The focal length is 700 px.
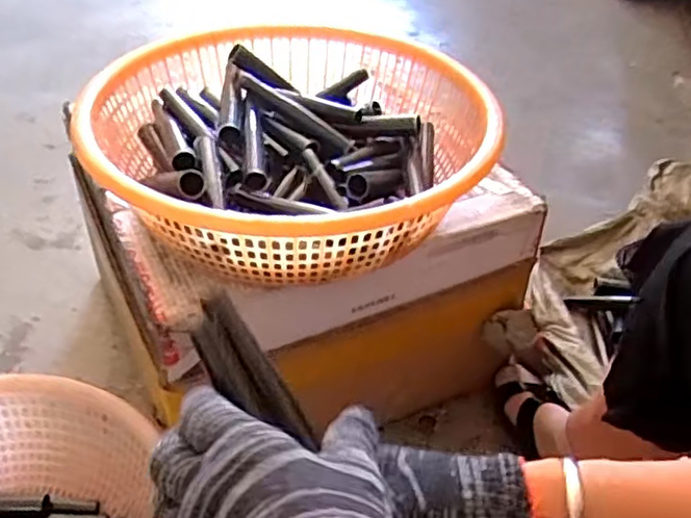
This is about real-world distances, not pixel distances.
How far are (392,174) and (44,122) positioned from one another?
3.049ft

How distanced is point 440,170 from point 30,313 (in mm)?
638

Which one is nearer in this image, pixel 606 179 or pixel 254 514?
pixel 254 514

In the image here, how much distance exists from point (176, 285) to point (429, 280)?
0.887 ft

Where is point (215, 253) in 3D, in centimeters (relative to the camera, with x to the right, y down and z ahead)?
(-11.1, -0.5, 60.0)

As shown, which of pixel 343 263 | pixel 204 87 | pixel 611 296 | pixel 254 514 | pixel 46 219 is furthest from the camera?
pixel 46 219

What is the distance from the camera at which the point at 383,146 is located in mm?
773

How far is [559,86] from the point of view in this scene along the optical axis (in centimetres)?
160.4

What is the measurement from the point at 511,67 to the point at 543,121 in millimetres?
211

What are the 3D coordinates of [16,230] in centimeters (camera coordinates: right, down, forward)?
(-54.4, -4.7, 115.4)

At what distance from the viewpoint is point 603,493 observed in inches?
13.92

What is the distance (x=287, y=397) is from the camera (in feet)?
1.232

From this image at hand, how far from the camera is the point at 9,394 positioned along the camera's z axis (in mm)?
783

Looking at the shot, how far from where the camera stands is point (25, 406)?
2.604 ft

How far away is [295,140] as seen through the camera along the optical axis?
0.748 meters

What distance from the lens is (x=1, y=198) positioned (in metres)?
1.210

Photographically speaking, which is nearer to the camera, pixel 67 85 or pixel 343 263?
pixel 343 263

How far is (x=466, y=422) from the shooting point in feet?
2.908

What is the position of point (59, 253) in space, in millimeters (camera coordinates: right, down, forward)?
(-456, -9, 1115)

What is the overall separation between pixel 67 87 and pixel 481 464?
135.7 centimetres

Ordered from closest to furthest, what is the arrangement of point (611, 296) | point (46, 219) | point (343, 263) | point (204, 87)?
1. point (343, 263)
2. point (204, 87)
3. point (611, 296)
4. point (46, 219)

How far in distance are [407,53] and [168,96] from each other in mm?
276
